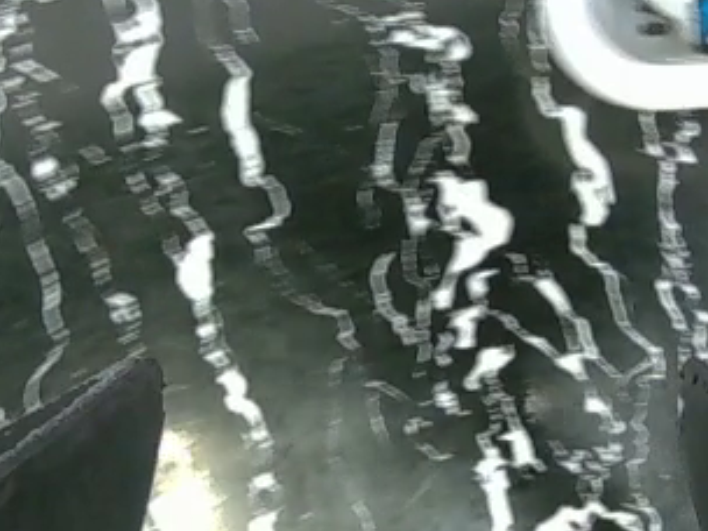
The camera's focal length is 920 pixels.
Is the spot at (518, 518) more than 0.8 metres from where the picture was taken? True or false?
false
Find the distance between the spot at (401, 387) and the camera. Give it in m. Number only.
0.399
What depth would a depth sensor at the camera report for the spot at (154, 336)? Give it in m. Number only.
0.416
